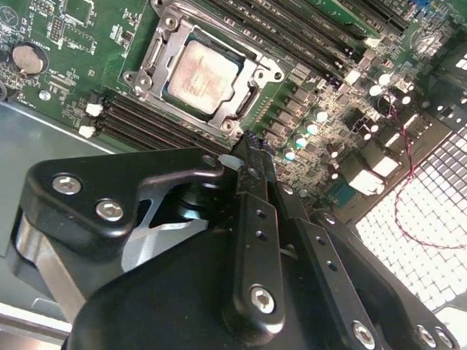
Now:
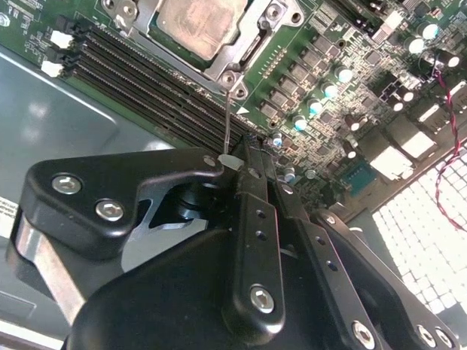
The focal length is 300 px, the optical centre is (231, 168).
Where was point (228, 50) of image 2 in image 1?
[226, 105]
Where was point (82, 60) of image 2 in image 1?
[109, 121]
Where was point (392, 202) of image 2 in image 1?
[370, 213]
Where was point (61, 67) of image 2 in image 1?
[94, 129]
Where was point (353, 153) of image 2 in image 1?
[335, 175]
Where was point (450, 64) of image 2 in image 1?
[403, 102]
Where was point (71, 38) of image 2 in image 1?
[101, 107]
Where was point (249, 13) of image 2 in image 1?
[240, 76]
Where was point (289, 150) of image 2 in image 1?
[283, 175]
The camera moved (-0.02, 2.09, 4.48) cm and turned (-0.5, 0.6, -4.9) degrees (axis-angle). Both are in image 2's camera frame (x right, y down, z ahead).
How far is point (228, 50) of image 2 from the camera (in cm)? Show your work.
Same point in image 1: (226, 105)
Lens distortion: small
Corrected for the turn = (226, 105) rotated by (0.5, -0.6, 4.9) degrees = (228, 102)
Parallax in y = 102 - 50 = 52 px
Pixels from centre = 102 - 168 = -66 px
Depth = (focal length * move down - pixels from centre * move ahead) / parallax = (300 * 2.09 - (-66) * 4.48) / 52 = (627 - (-295.68)) / 52 = 922.68 / 52 = 17.7 cm
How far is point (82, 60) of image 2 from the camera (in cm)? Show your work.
Same point in image 1: (109, 121)
Lens distortion: small
Corrected for the turn = (109, 121) rotated by (0.5, -0.6, 4.9) degrees = (110, 108)
Parallax in y = 108 - 60 = 48 px
Pixels from centre = 108 - 168 = -60 px
Depth = (focal length * move down - pixels from centre * move ahead) / parallax = (300 * 2.09 - (-60) * 4.48) / 48 = (627 - (-268.8)) / 48 = 895.8 / 48 = 18.7 cm
